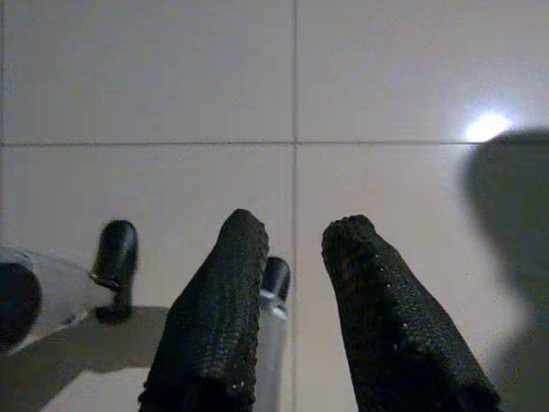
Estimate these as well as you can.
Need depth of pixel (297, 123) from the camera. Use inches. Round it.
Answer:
26 inches
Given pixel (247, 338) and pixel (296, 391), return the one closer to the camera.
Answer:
pixel (247, 338)
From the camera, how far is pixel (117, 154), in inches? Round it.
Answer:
26 inches
